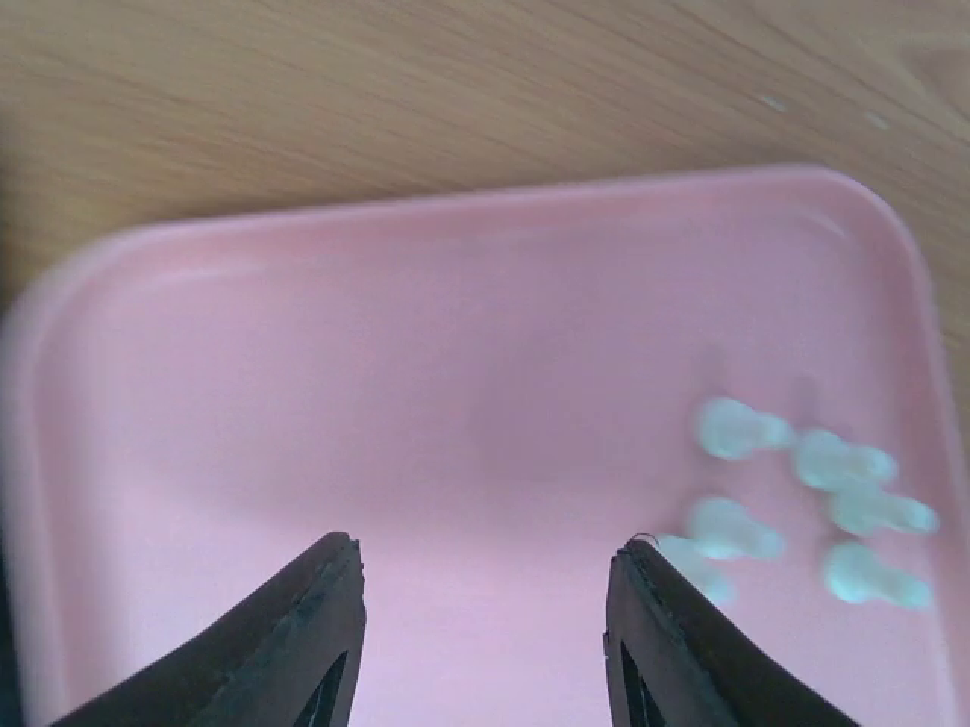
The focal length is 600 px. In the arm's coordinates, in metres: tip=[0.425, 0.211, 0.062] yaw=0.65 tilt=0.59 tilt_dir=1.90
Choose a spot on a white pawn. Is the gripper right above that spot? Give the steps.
White pawn: pixel (857, 579)
Spot straight below the gripper: (452, 524)
Error right in the picture ≈ 0.106 m
Error up in the picture ≈ -0.015 m
Picture right, in the arm's axes = (cos(yaw), sin(yaw)) = (cos(0.65), sin(0.65)) = (0.796, 0.605)
Picture up, in the arm's axes = (-sin(yaw), cos(yaw)) = (-0.605, 0.796)
Move = error right * picture right + error up * picture up = 0.106 * (0.796, 0.605) + (-0.015) * (-0.605, 0.796) = (0.093, 0.052) m
Target = tip + move = (0.425, 0.211) + (0.093, 0.052) = (0.518, 0.263) m
Distance to move = sqrt(0.093^2 + 0.052^2) = 0.107 m
Lined up (within 0.02 m)? 0.107 >= 0.02, so no
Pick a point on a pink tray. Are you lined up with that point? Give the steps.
Pink tray: pixel (463, 379)
Spot straight below the gripper: (452, 524)
Error right in the picture ≈ 0.002 m
Error up in the picture ≈ 0.035 m
Picture right, in the arm's axes = (cos(yaw), sin(yaw)) = (cos(0.65), sin(0.65)) = (0.796, 0.605)
Picture up, in the arm's axes = (-sin(yaw), cos(yaw)) = (-0.605, 0.796)
Move = error right * picture right + error up * picture up = 0.002 * (0.796, 0.605) + 0.035 * (-0.605, 0.796) = (-0.020, 0.029) m
Target = tip + move = (0.425, 0.211) + (-0.020, 0.029) = (0.405, 0.240) m
Distance to move = sqrt((-0.020)^2 + 0.029^2) = 0.035 m
Lined up (within 0.02 m)? 0.035 >= 0.02, so no
